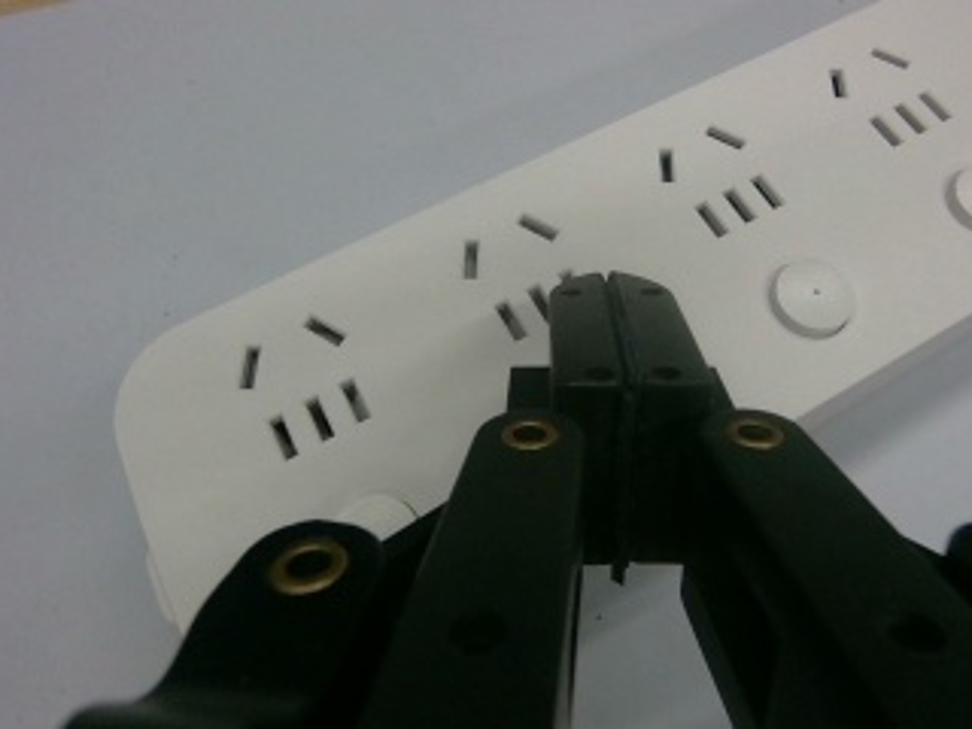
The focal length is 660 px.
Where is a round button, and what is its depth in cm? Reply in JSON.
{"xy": [812, 296], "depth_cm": 11.4}
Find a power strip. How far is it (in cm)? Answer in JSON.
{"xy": [855, 189], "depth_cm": 12.4}
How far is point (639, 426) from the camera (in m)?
0.082
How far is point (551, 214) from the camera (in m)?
0.121
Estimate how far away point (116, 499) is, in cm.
13.4
